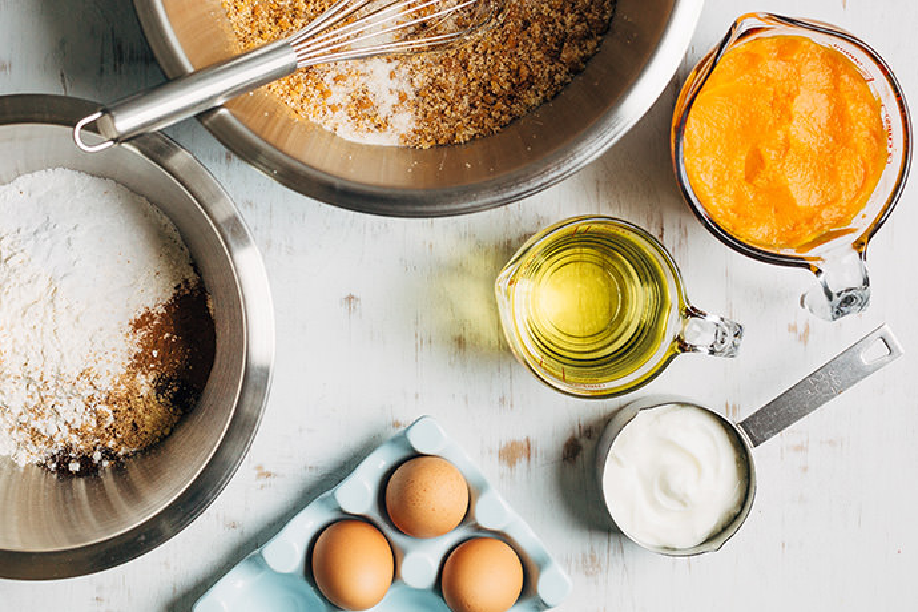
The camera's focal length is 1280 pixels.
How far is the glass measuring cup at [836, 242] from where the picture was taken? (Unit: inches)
27.4 inches.
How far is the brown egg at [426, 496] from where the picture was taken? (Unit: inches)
27.3 inches.
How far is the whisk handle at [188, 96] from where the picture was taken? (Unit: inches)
23.3 inches.
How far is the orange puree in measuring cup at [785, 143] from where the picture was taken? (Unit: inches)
27.0 inches.
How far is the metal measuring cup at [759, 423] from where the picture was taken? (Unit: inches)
28.1 inches.
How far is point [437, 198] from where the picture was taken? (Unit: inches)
24.7 inches.
